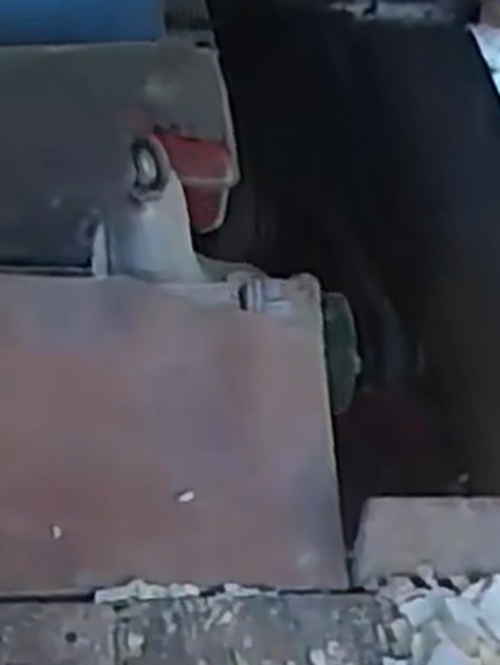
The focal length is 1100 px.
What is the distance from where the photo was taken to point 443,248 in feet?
5.937

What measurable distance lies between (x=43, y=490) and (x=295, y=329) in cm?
20.6

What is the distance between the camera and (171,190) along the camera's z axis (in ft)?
2.707

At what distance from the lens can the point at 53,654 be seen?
61.3 cm

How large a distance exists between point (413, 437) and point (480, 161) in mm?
455

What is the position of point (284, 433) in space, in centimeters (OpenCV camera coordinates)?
(2.2, 6.4, 69.7)

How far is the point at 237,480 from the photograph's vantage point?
68.7 centimetres

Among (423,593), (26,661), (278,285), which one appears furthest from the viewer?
(278,285)

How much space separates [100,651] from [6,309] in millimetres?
227

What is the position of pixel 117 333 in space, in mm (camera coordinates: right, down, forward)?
(-86, 1, 716)

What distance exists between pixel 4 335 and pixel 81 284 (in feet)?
0.205

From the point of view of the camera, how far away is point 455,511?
26.34 inches

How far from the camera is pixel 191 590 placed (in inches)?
25.53

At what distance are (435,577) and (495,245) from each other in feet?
3.855

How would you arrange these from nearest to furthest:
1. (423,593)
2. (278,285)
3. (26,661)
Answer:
1. (26,661)
2. (423,593)
3. (278,285)

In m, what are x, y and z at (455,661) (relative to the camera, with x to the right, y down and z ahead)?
(0.119, 0.190, 0.633)

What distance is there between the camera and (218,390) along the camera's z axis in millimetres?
708

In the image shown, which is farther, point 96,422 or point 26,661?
point 96,422

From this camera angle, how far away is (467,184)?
1763 millimetres

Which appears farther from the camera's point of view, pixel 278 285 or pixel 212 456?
pixel 278 285

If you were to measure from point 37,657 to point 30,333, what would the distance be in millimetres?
207

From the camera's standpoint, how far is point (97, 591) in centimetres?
64.4
